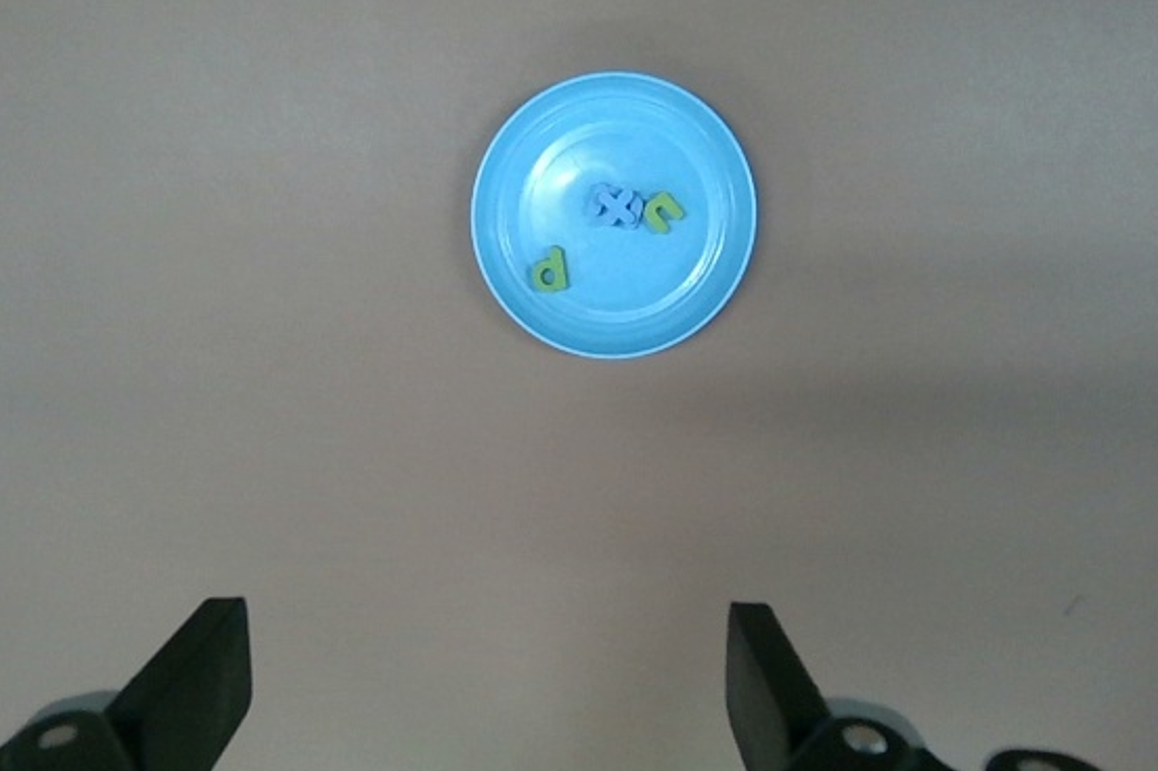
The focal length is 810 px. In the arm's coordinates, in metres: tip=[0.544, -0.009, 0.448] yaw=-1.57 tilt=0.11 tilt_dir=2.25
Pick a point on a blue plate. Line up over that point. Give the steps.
Blue plate: pixel (587, 304)
Spot straight below the gripper: (577, 332)
Error right in the image ≈ 0.007 m
Error up in the image ≈ 0.019 m
Image right, in the arm's axes = (cos(yaw), sin(yaw)) = (cos(-1.57), sin(-1.57)) = (0.001, -1.000)
Image up, in the arm's axes = (-sin(yaw), cos(yaw)) = (1.000, 0.001)
Move = error right × image right + error up × image up = 0.007 × (0.001, -1.000) + 0.019 × (1.000, 0.001) = (0.019, -0.007) m
New position = tip + move = (0.544, -0.009) + (0.019, -0.007) = (0.563, -0.016) m
Length of the move = √(0.019² + (-0.007)²) = 0.02025 m
Lined up to begin with (within 0.02 m)? 0.02025 ≥ 0.02, so no
